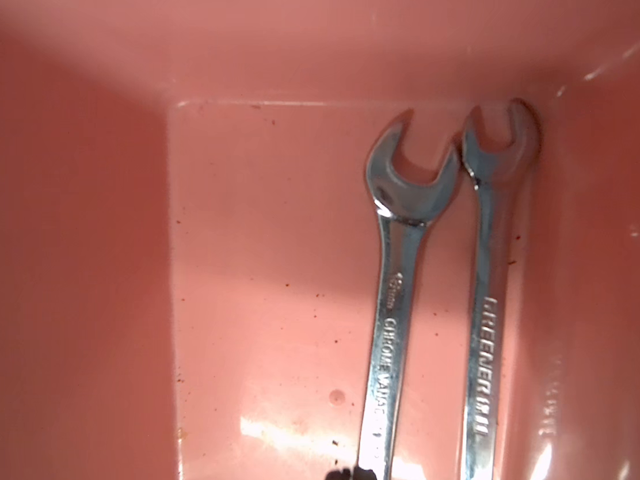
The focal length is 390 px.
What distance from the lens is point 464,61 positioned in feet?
0.396

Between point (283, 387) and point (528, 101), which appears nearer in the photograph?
point (528, 101)

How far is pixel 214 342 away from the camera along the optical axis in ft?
0.526

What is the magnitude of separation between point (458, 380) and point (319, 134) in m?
0.104

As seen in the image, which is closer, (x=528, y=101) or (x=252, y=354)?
(x=528, y=101)

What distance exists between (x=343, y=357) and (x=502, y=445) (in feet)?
0.238

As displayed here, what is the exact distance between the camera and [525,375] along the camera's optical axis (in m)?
0.143

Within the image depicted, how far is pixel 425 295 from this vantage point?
0.482 ft

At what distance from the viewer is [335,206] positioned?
5.92 inches

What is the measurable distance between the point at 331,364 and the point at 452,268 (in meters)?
0.060

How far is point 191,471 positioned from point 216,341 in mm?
57

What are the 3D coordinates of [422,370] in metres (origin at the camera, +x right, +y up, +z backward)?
(0.041, -0.049, -0.149)

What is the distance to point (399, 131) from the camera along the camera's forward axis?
145mm

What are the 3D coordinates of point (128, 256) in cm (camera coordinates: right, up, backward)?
(-6.8, -0.6, -14.4)

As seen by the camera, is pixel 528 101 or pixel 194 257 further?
pixel 194 257

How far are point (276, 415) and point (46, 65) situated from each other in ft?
0.434

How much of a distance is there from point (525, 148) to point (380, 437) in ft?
0.387

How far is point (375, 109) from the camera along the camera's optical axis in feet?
0.480

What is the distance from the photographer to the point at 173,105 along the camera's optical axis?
0.156 metres

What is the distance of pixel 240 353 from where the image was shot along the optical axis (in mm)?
159

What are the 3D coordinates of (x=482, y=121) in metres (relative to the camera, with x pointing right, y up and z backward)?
(0.059, 0.039, -0.139)
